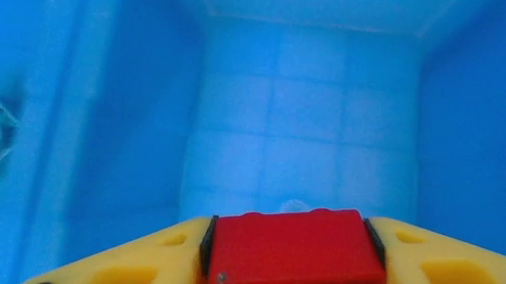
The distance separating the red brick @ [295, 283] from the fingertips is 2 cm.
